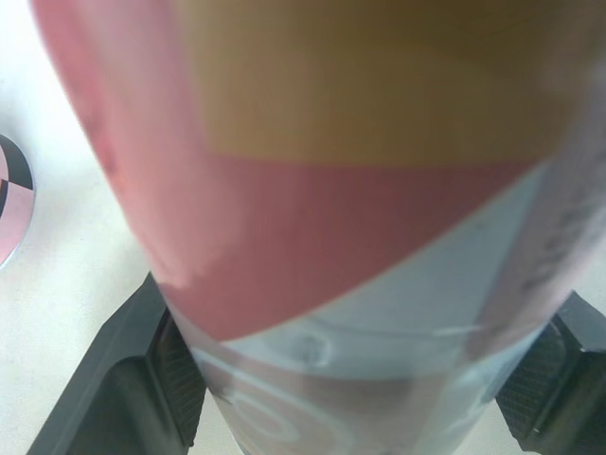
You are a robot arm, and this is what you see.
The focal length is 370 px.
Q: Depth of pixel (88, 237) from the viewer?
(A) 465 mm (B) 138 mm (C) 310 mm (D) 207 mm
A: (B) 138 mm
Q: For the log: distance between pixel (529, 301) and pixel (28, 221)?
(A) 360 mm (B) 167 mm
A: (B) 167 mm
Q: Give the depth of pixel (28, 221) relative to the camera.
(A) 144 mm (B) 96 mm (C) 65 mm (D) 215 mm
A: (A) 144 mm
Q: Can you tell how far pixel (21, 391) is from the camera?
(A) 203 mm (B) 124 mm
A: (B) 124 mm
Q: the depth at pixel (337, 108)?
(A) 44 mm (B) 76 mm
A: (A) 44 mm
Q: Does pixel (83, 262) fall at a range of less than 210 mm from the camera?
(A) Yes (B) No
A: (A) Yes
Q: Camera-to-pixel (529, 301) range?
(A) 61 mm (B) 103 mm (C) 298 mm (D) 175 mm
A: (A) 61 mm
